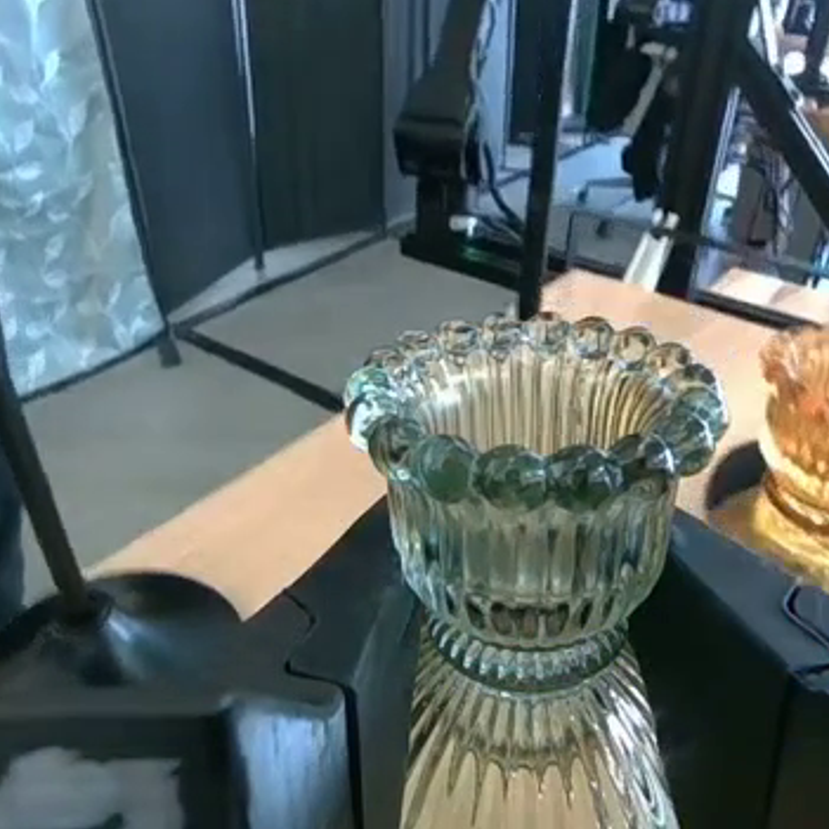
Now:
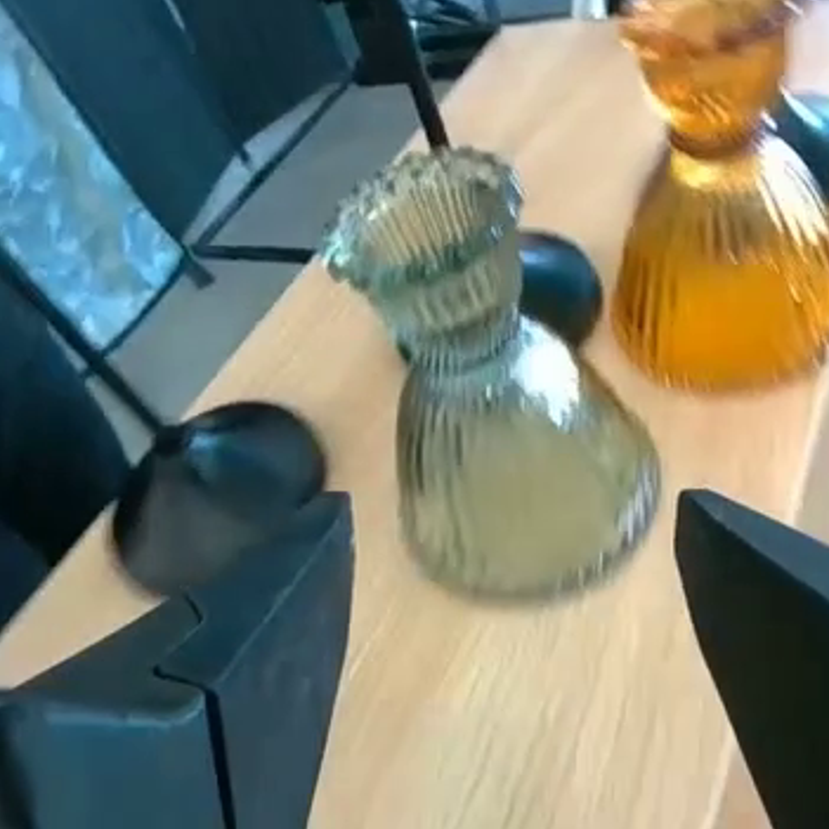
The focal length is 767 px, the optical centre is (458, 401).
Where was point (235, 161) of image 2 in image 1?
[248, 264]
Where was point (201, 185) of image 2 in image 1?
[209, 273]
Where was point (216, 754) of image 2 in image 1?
on the gripper
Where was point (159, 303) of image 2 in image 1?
[117, 365]
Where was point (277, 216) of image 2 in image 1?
[269, 328]
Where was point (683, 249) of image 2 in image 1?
hidden
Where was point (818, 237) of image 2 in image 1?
out of view
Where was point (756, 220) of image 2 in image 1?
out of view
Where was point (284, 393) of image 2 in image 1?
[228, 581]
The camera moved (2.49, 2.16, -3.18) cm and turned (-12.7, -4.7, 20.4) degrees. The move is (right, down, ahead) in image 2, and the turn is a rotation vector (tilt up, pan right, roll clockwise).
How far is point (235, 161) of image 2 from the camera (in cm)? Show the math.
In image 1: (248, 264)
Lens distortion: small
Without the rotation = (248, 264) rotated by (12.7, 4.7, -20.4) degrees = (238, 163)
Disparity in x = 238 − 235 = 3 px, too small to triangulate
Depth by eye ≈ 261.9 cm
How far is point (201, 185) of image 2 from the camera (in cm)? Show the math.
In image 1: (209, 273)
Lens distortion: small
Without the rotation = (209, 273) rotated by (12.7, 4.7, -20.4) degrees = (206, 187)
Disparity in x = 206 − 201 = 5 px, too small to triangulate
Depth by eye ≈ 250.5 cm
